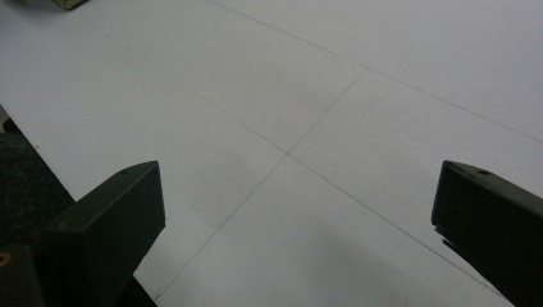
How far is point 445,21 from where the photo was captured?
0.220 metres

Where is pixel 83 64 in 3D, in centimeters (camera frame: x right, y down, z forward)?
(-17.0, -8.1, 25.1)

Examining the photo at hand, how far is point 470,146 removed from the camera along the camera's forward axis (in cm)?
16.3

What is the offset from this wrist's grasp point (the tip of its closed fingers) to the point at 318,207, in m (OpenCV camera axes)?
(0.018, 0.024, 0.045)

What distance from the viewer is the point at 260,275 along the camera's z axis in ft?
0.468

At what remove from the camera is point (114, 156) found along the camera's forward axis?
194 millimetres

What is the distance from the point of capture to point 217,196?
6.65 inches

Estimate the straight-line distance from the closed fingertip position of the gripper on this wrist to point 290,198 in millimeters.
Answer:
54

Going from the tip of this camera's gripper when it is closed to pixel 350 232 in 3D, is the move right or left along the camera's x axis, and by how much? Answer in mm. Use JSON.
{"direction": "right", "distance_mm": 33}

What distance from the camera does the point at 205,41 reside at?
0.809 feet

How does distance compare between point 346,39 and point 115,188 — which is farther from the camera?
point 346,39

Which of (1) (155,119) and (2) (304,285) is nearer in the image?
(2) (304,285)

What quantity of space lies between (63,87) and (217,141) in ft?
0.519

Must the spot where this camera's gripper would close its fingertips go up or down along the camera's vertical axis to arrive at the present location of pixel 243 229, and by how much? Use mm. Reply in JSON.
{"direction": "down", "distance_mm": 36}

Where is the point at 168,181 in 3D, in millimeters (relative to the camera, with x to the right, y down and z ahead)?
(-66, 18, 179)

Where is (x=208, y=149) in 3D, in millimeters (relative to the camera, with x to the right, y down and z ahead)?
(-42, -3, 188)

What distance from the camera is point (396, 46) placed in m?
0.213

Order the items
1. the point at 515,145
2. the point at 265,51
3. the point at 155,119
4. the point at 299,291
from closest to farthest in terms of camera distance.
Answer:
the point at 299,291
the point at 515,145
the point at 155,119
the point at 265,51

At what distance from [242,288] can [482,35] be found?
24.4 cm

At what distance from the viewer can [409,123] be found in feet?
0.580

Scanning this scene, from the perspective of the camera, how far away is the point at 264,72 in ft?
0.714

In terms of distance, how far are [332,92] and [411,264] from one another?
119mm

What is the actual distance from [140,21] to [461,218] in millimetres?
309

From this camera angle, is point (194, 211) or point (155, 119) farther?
point (155, 119)

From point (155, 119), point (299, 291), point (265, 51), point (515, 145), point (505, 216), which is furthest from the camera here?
point (265, 51)

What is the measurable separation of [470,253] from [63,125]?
0.263 m

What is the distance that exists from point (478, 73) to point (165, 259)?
234 mm
